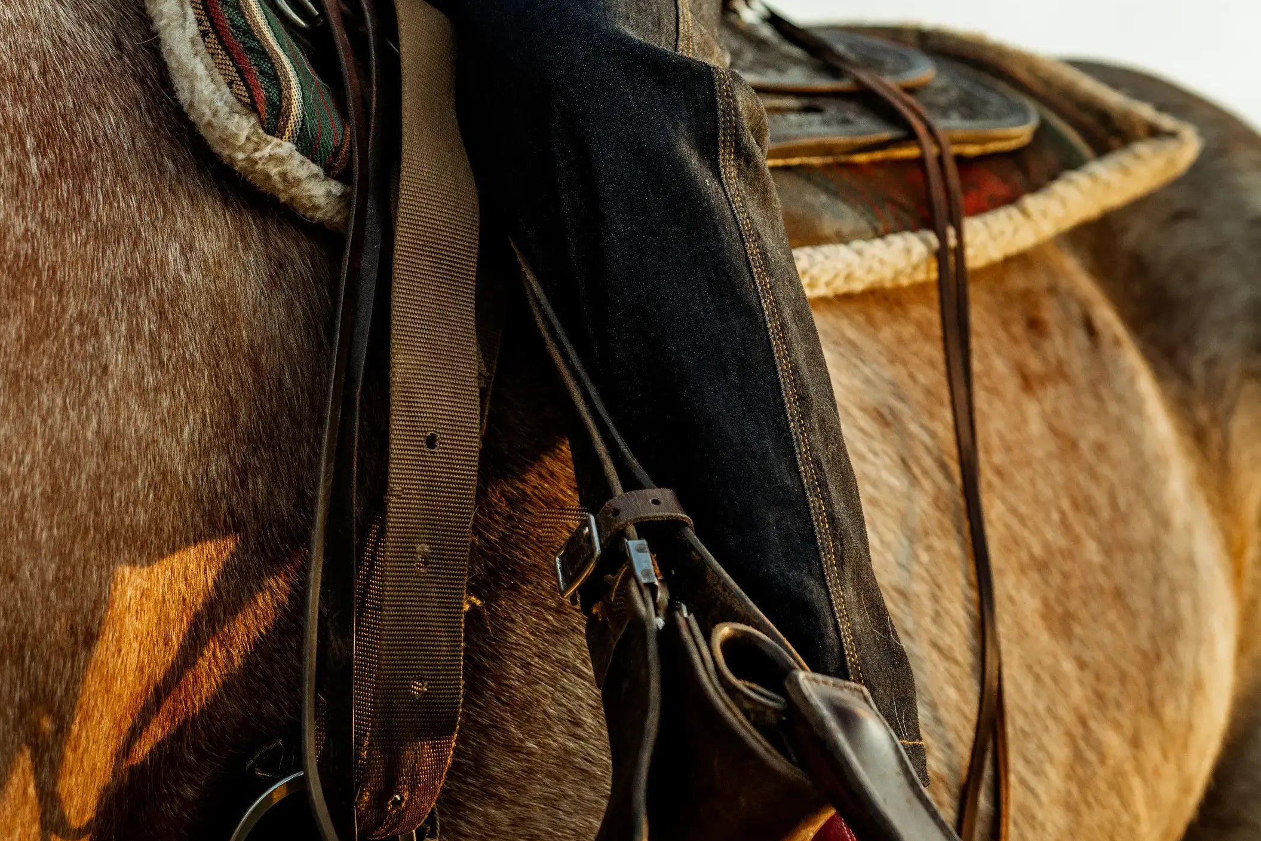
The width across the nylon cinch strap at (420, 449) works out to 4.6cm.
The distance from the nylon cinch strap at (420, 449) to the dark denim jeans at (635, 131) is 21.5cm.
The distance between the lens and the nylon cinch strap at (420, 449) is 111.1cm.
